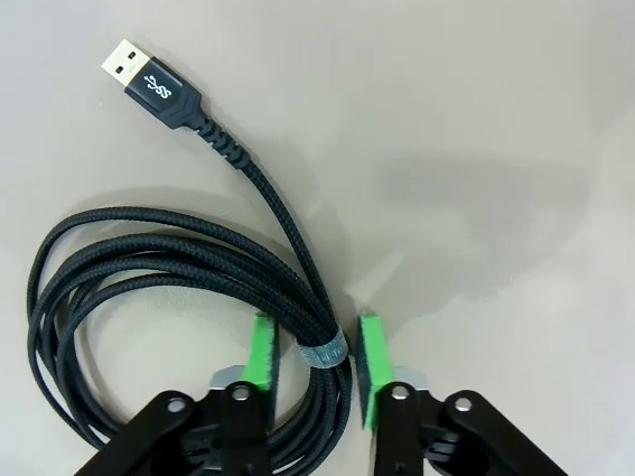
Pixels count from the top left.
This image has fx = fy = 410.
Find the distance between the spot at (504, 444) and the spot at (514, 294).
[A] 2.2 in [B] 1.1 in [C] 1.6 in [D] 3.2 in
D
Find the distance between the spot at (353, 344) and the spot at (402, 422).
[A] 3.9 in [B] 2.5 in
B
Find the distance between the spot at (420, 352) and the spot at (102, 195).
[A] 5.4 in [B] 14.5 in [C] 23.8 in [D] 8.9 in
A
